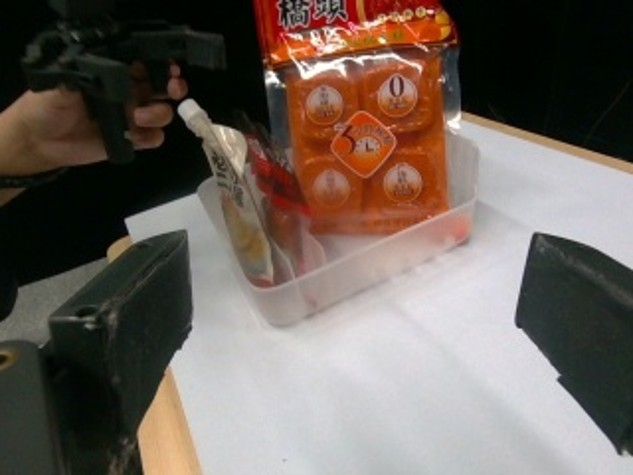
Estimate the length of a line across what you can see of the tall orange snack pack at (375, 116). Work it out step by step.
Actual size ≈ 18.1 cm
Opposite edges: (270, 116), (457, 116)
Size in pixels = 457 − 270 = 187 px
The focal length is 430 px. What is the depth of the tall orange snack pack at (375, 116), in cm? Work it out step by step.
Depth = focal length × actual size ÷ size in pixels = 430 × 18.1 ÷ 187 = 41.6 cm
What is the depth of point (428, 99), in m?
0.389
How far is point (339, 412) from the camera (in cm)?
29.0
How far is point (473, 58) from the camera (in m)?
1.491
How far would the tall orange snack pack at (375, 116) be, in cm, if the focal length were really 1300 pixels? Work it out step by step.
Depth = focal length × actual size ÷ size in pixels = 1300 × 18.1 ÷ 187 = 125.8 cm
